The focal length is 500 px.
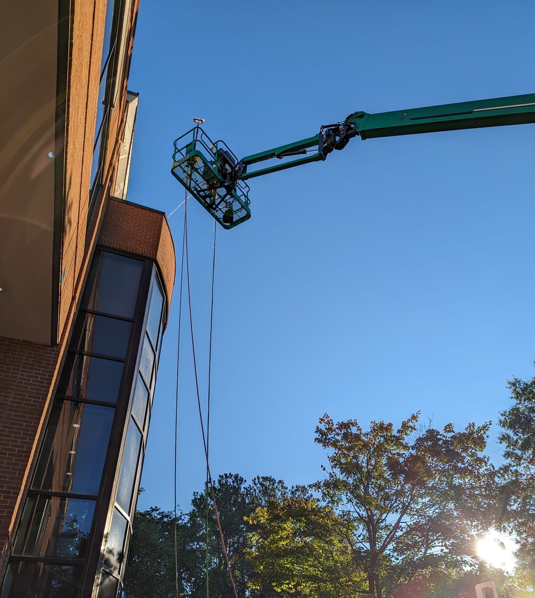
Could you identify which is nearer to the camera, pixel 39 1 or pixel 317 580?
pixel 39 1

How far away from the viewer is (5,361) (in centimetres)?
857

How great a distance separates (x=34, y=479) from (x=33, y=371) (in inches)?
69.0

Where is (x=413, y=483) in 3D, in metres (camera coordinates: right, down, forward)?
(6.51, 8.26, 22.34)

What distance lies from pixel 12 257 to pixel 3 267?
353 mm

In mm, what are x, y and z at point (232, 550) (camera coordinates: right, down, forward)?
(-3402, 24754, 49312)

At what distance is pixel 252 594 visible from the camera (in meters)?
40.7

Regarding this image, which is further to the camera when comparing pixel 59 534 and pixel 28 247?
pixel 59 534

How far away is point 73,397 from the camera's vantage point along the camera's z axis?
30.3 ft

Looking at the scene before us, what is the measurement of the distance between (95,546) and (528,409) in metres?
32.5

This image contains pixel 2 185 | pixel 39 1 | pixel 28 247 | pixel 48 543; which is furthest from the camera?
pixel 48 543

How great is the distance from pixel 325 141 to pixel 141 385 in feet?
26.3

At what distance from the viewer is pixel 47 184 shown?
5.26 m

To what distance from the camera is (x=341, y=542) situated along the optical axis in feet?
72.8

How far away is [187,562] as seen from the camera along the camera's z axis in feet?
132

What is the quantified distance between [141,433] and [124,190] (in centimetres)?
1079

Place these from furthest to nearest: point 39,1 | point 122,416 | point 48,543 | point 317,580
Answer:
point 317,580, point 122,416, point 48,543, point 39,1

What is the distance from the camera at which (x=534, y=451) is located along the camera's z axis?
31.8 m

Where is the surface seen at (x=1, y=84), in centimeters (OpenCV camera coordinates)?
(-219, -176, 411)

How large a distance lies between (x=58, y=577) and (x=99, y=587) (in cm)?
77

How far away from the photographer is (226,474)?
53.6 m

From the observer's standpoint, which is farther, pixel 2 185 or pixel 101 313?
pixel 101 313

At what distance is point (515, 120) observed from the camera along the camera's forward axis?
10.5 metres
